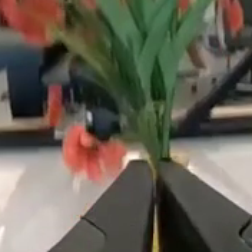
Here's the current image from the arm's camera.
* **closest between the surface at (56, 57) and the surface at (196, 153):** the surface at (196, 153)
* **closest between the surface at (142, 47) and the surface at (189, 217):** the surface at (189, 217)
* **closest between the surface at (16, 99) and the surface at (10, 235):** the surface at (10, 235)
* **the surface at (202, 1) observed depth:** 33.8 centimetres
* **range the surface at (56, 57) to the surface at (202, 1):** 83.5 centimetres
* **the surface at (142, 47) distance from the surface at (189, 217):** 27.1 centimetres
